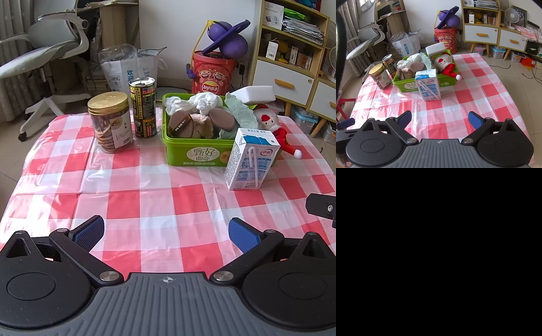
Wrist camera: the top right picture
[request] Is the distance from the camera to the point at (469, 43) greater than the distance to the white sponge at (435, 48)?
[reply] Yes
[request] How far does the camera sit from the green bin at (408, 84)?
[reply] 35.7 centimeters or so.
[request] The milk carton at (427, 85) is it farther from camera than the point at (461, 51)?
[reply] No
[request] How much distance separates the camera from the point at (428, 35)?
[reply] 126.3 centimeters, roughly.
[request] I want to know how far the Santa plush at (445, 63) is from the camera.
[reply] I'd estimate 33.1 centimeters.
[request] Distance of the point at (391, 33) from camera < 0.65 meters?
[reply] No
